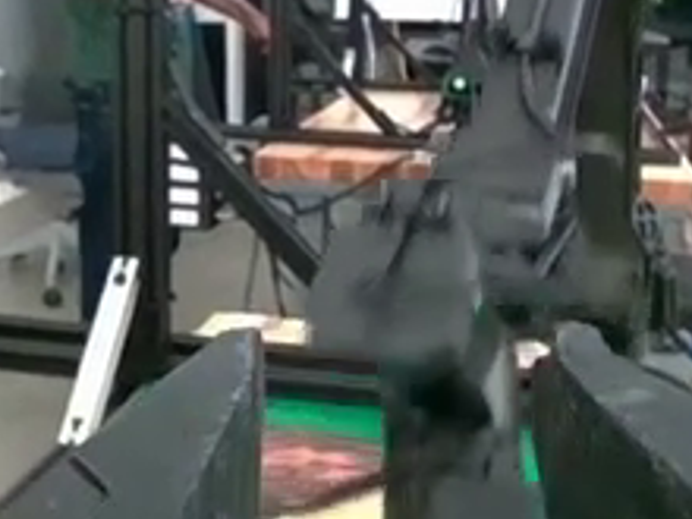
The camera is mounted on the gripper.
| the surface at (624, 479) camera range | 0.083 m |
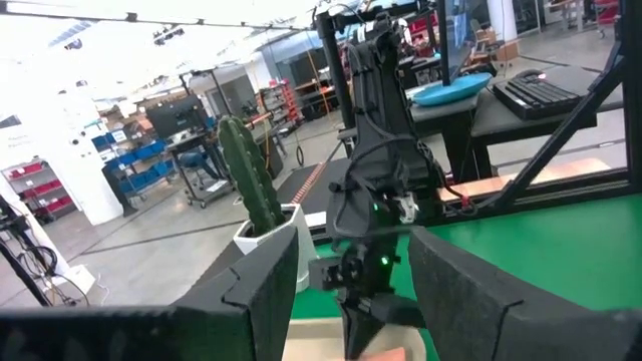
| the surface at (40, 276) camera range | 3.172 m |
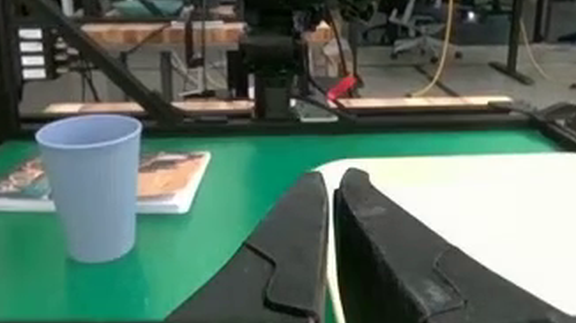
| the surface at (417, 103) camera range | 0.879 m |
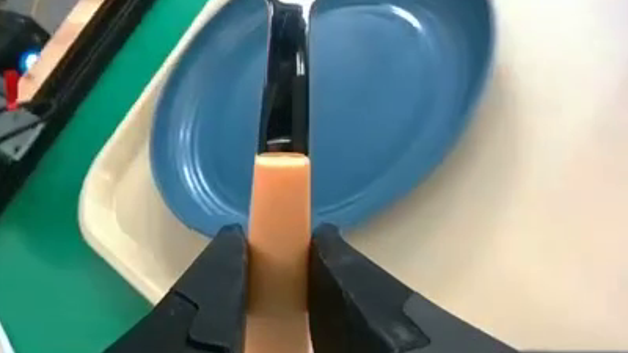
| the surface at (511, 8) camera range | 0.343 m |
